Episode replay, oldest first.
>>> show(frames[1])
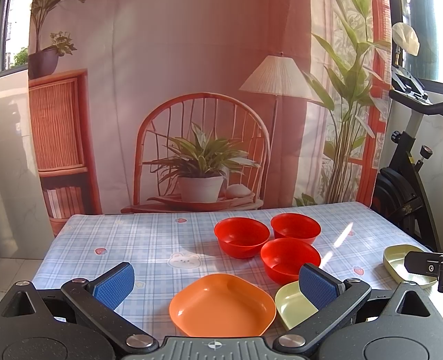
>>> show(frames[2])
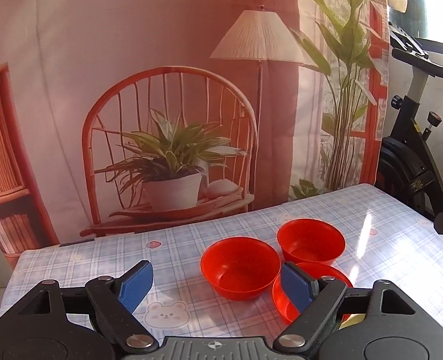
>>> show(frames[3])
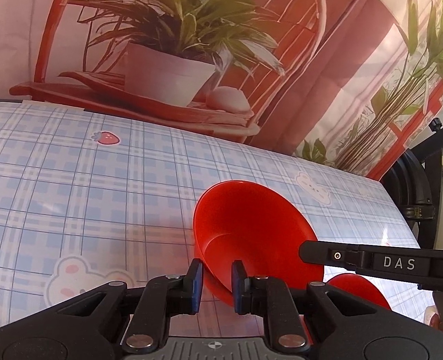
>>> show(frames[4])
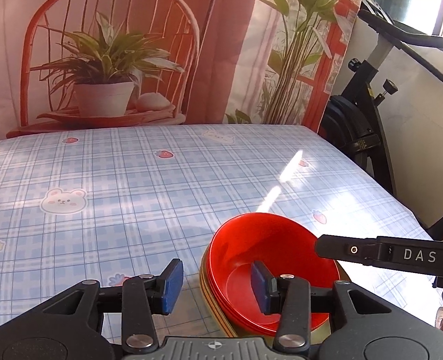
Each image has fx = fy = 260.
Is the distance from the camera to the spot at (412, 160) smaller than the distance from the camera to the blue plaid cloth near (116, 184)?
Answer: no
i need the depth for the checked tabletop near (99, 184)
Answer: 33.9 cm
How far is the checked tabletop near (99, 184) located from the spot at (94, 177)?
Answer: 2.1 cm
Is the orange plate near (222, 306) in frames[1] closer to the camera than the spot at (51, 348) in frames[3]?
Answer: no
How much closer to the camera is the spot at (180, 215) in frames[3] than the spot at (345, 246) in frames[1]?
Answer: 33.3 cm
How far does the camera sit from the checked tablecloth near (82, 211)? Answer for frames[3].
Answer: 19.1 cm
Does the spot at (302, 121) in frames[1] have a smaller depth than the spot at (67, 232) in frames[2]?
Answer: no
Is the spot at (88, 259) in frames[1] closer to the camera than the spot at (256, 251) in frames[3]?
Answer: no
